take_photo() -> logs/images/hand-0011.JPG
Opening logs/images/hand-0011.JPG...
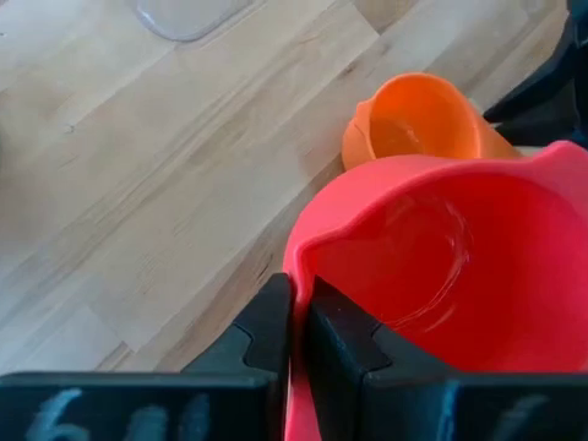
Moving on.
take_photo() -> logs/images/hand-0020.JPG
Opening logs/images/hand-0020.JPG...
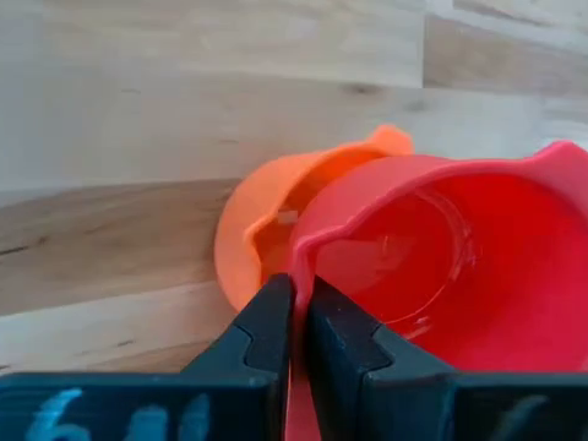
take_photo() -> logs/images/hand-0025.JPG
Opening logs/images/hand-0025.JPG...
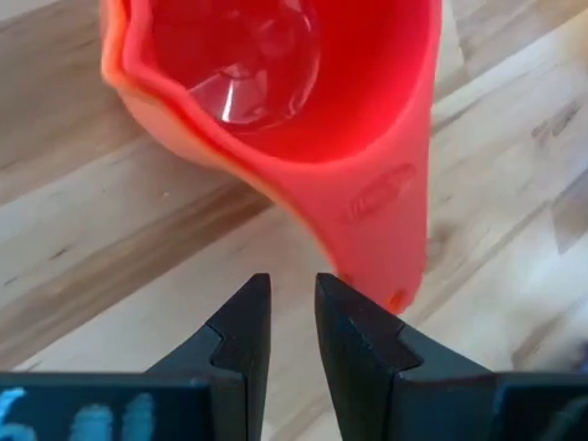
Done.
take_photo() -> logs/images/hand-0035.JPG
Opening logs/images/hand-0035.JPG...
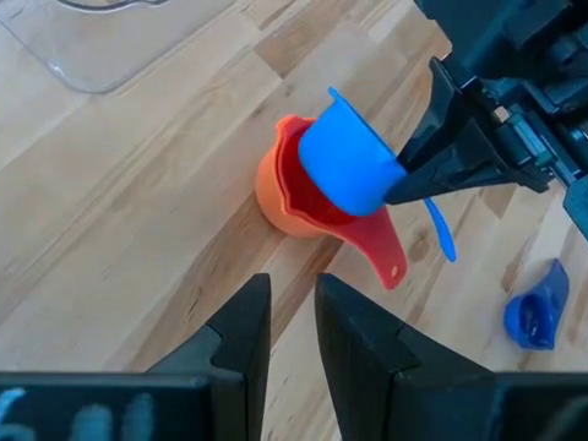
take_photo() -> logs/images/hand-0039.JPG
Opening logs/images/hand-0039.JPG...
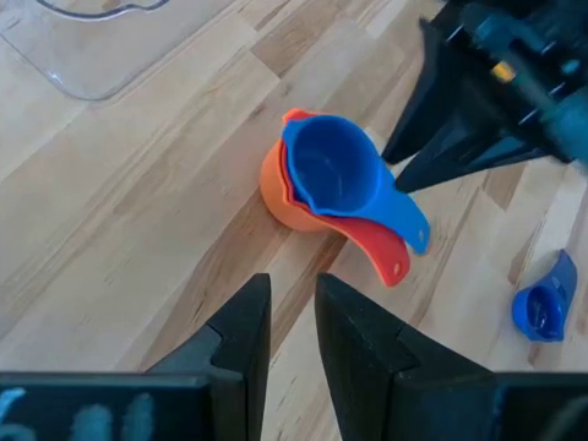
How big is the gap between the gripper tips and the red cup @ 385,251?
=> 7.6 inches.
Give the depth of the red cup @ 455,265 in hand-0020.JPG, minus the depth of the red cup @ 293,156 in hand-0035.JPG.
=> -5.1 inches.
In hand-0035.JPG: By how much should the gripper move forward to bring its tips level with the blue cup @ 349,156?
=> 5.3 inches.
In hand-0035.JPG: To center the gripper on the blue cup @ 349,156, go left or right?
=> Right.
